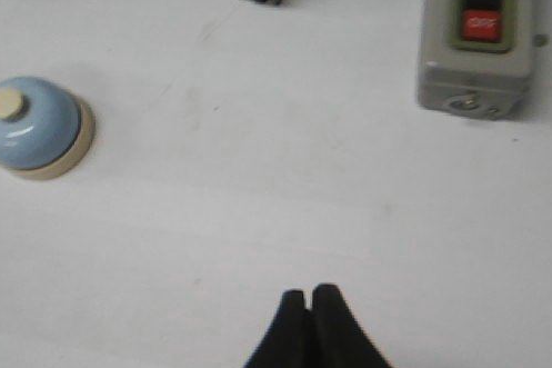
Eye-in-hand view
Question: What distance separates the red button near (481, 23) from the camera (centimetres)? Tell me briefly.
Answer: Looking through the camera, the red button near (481, 23) is about 29.8 centimetres away.

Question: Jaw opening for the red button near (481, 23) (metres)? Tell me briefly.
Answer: The real width of the red button near (481, 23) is roughly 0.020 metres.

